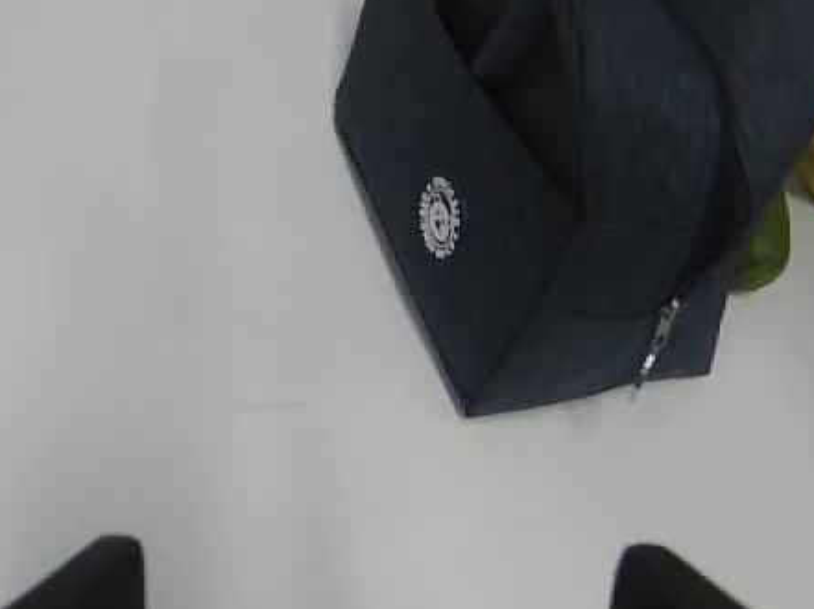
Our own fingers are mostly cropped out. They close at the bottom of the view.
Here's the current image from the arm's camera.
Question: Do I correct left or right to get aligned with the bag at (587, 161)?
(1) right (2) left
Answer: 1

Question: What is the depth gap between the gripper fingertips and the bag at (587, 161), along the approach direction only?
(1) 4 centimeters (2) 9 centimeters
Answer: 2

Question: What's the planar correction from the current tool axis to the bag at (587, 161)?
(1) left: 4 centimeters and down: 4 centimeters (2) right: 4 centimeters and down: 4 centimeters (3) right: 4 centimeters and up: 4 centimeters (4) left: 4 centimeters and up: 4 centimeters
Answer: 3

